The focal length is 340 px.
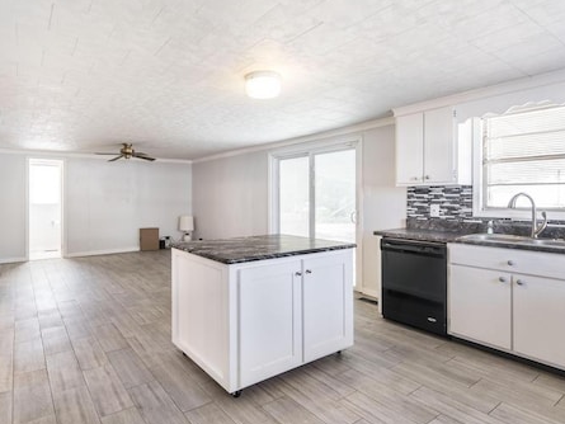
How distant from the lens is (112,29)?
6.19 ft

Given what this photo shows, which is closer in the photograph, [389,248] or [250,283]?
[250,283]

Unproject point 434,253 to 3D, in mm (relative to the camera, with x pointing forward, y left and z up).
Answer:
(3338, -1365, -367)

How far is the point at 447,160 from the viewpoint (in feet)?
11.5

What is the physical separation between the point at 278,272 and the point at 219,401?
90cm

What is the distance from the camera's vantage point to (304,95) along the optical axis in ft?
10.8

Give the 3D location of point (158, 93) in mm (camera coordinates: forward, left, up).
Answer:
(3054, 1178, 1119)

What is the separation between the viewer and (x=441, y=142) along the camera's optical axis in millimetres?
3558

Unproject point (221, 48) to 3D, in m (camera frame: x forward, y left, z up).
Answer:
(2.20, 0.41, 1.09)

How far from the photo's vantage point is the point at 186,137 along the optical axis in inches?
209

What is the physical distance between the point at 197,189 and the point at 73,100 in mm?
5219

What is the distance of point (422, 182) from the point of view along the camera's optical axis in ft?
12.1

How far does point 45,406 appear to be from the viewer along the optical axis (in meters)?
2.03

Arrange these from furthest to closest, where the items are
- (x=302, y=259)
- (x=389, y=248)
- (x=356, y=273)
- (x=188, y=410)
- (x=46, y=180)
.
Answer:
(x=46, y=180) > (x=356, y=273) > (x=389, y=248) > (x=302, y=259) > (x=188, y=410)

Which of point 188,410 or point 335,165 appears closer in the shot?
point 188,410

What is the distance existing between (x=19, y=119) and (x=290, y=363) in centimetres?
422

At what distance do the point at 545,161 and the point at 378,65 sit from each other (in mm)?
1865

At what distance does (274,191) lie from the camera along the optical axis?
6.24 meters

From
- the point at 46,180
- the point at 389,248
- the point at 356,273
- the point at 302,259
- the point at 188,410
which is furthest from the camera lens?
the point at 46,180

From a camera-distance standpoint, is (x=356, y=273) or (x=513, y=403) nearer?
(x=513, y=403)

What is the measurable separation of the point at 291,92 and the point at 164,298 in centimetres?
292

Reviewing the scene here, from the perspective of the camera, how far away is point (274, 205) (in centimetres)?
622

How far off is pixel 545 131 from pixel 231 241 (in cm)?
296
